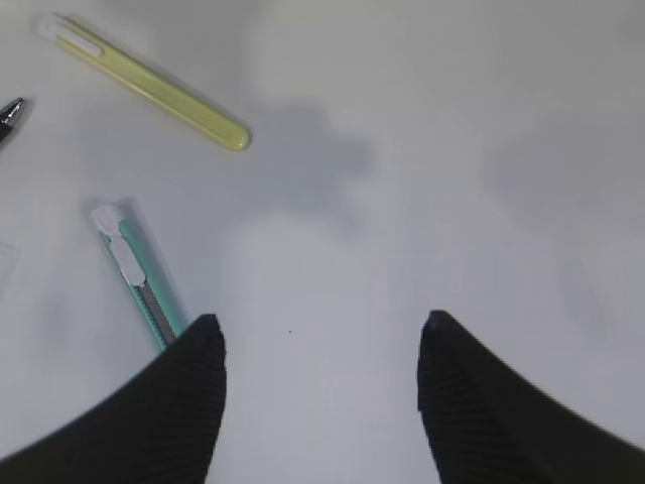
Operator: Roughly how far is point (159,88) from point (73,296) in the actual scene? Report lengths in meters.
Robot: As the crow flies, point (159,88) to point (73,296) is 0.128 meters.
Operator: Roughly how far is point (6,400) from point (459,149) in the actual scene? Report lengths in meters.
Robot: As the crow flies, point (6,400) to point (459,149) is 0.296 meters.
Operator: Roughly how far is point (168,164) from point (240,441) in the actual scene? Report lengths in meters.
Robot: As the crow flies, point (168,164) to point (240,441) is 0.164 meters.
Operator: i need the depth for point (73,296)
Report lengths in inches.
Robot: The z-distance from the camera to point (73,296) is 11.0 inches.
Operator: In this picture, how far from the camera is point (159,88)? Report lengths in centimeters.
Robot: The distance between the lens and point (159,88) is 28.3 centimeters.
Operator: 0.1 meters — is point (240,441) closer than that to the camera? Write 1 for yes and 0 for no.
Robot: 0
